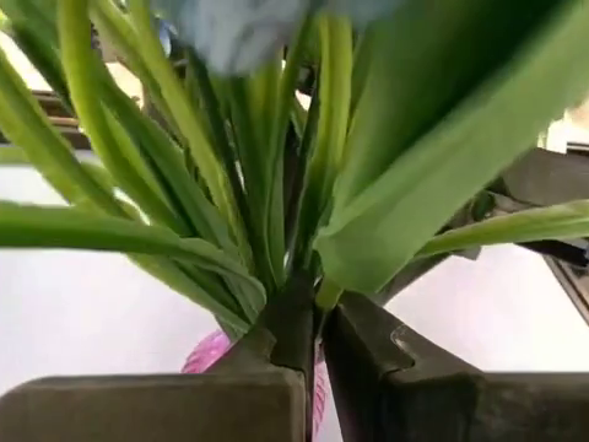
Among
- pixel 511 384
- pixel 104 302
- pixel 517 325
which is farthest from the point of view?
pixel 517 325

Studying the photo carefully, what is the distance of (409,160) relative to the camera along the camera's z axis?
7.3 centimetres

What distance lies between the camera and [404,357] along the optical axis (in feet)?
0.205

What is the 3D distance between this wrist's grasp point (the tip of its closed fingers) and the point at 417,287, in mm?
241

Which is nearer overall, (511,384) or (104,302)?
(511,384)

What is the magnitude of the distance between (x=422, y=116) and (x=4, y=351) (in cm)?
27.9

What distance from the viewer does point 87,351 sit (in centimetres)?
24.5

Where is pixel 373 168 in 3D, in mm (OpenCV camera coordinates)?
(15, -10, 78)

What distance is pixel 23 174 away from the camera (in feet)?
1.120

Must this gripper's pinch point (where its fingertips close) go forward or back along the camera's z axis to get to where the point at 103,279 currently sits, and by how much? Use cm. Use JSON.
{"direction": "forward", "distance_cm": 17.4}

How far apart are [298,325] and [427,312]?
0.870ft

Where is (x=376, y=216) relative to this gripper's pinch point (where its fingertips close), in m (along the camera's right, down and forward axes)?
(0.010, -0.021, -0.029)

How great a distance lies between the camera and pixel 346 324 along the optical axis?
0.077m

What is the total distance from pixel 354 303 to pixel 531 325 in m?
0.302

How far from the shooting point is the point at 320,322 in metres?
0.089

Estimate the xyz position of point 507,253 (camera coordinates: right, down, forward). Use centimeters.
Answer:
(19.9, 3.0, 37.6)

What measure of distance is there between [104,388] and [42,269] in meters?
0.297

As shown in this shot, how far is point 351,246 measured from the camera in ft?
0.280

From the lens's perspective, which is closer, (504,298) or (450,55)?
(450,55)

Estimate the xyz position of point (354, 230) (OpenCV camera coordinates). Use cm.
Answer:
(1.2, 0.2, 8.2)

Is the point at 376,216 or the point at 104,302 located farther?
the point at 104,302

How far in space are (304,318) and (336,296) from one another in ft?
0.049

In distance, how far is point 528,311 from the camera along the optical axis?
33.1cm

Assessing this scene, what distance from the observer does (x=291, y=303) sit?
85mm

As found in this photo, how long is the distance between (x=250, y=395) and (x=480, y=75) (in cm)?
5.9

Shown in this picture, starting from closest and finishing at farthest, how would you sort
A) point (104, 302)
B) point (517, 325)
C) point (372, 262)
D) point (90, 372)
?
point (372, 262) < point (90, 372) < point (104, 302) < point (517, 325)

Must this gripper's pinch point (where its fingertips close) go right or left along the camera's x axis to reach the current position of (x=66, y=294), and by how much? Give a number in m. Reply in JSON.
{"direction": "left", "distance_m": 0.166}
